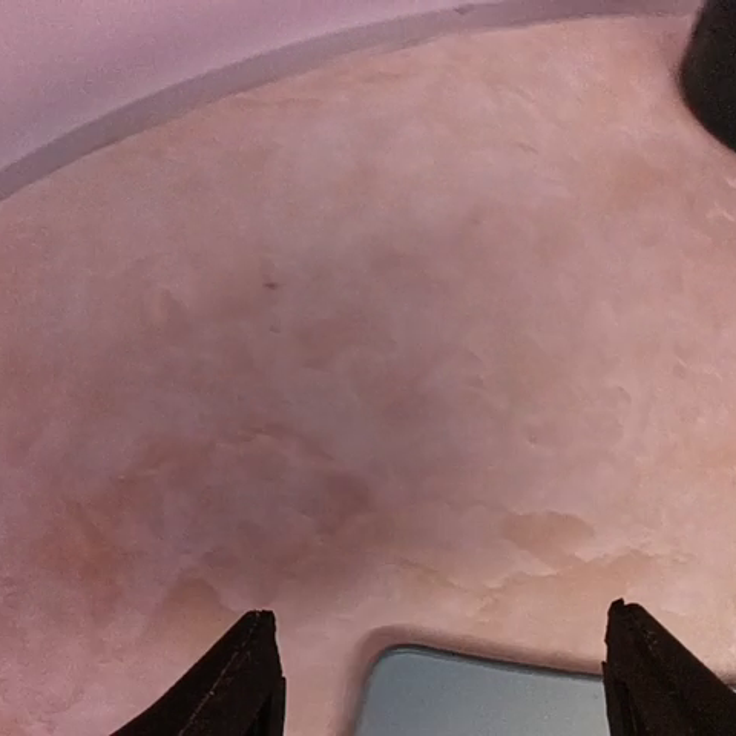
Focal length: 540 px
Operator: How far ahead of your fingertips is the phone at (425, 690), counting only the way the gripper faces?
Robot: 22 millimeters.
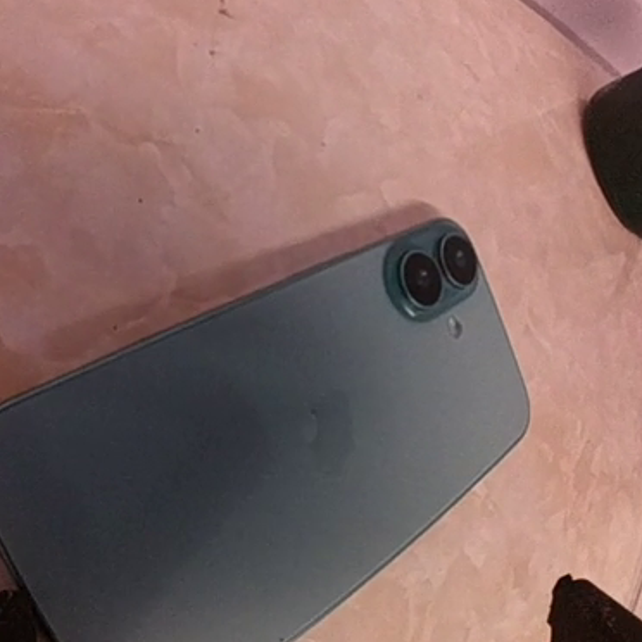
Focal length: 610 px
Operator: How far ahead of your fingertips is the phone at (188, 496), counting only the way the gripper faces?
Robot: 25 millimeters.
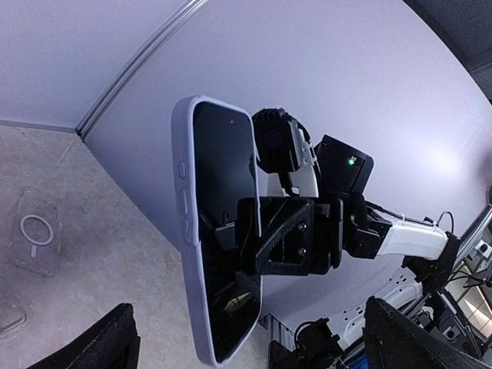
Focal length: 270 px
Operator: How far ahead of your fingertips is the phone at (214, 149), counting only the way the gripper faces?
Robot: 63 millimeters.
